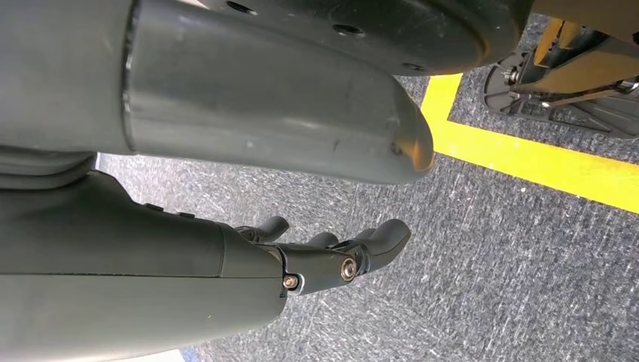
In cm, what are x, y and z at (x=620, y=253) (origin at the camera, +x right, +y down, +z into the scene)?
(42.0, 10.5, 46.7)

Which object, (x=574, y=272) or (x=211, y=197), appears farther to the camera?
(x=211, y=197)

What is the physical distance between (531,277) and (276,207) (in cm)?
59.3

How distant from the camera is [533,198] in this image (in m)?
0.537

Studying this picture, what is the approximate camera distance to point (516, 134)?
0.559m

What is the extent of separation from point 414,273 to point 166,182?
101.2cm

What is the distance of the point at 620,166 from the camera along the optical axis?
0.471 metres

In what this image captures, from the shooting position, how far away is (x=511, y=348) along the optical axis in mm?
543

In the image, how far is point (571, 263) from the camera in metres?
0.501

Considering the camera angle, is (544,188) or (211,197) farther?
(211,197)

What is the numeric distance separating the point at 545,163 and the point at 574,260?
152 millimetres

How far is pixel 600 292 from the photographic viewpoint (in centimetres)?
47.9

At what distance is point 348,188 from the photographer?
30.06 inches

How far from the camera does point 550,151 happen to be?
1.727 ft

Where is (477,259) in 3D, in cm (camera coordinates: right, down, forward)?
(27.4, 14.0, 58.5)

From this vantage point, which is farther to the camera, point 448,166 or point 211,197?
point 211,197

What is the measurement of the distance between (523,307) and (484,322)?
69mm

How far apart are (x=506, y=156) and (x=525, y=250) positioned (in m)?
0.155

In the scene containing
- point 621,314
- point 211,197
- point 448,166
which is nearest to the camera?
point 621,314

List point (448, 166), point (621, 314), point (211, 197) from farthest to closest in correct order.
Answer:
point (211, 197)
point (448, 166)
point (621, 314)

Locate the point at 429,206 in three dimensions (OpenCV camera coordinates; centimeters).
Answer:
(20.8, 5.3, 64.5)

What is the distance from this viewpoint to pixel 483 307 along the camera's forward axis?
574mm

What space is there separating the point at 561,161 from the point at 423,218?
9.48 inches
